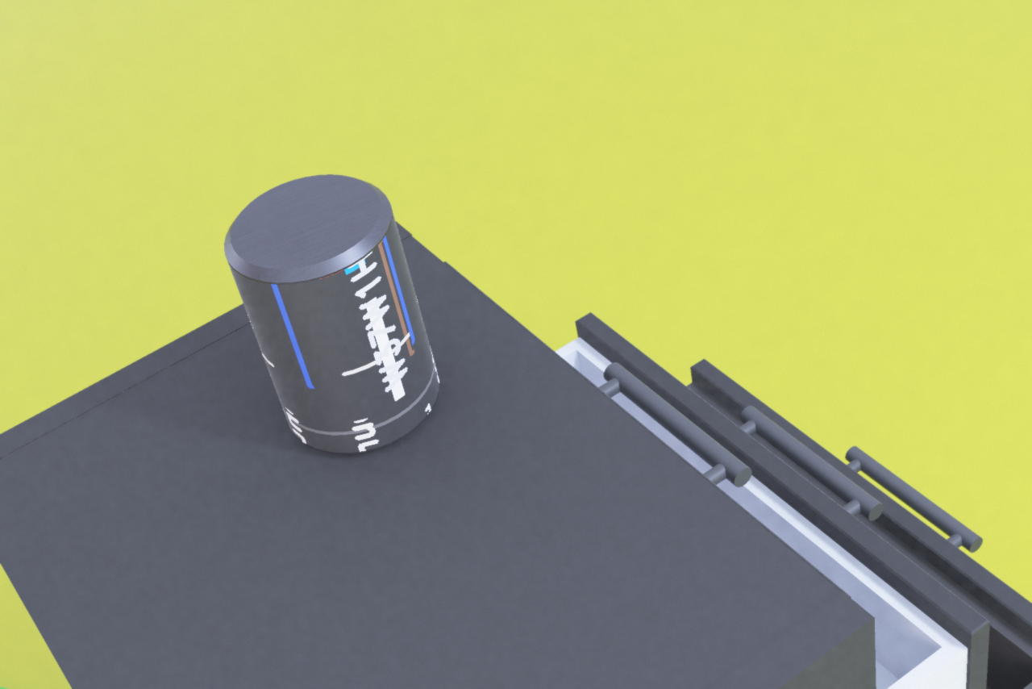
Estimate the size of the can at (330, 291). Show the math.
Physical size ≈ 12.6 cm
Opposite edges: (289, 181), (388, 444)
Apparent size = √((388 - 289)² + (444 - 181)²) = 281 px
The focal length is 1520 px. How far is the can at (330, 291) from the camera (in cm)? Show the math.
Distance = focal length · physical size / apparent size = 1520 · 12.6 / 281 = 68.2 cm
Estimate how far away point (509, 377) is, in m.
0.718
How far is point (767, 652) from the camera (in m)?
0.577
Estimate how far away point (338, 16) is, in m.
1.998
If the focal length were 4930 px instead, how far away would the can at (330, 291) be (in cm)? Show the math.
Distance = focal length · physical size / apparent size = 4930 · 12.6 / 281 = 221.1 cm
